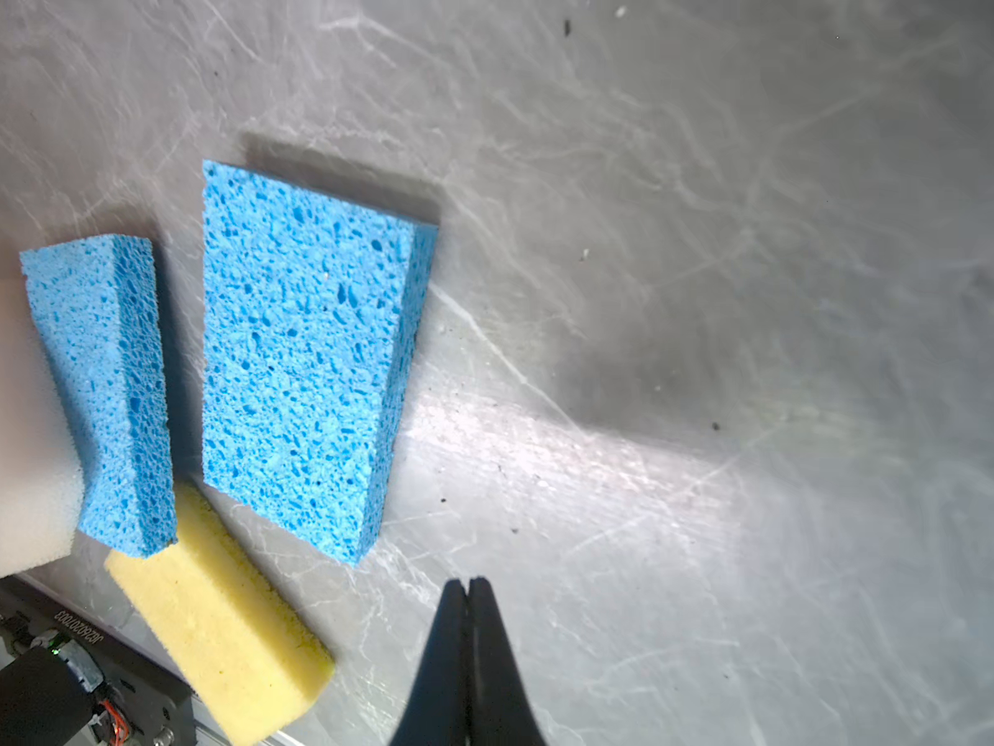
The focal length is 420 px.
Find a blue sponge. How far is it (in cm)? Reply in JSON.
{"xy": [317, 268], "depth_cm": 12.8}
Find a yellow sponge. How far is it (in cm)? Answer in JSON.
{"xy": [247, 654], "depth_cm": 19.0}
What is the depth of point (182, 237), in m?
0.165
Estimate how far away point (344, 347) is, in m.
0.133
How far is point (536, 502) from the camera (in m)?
0.142
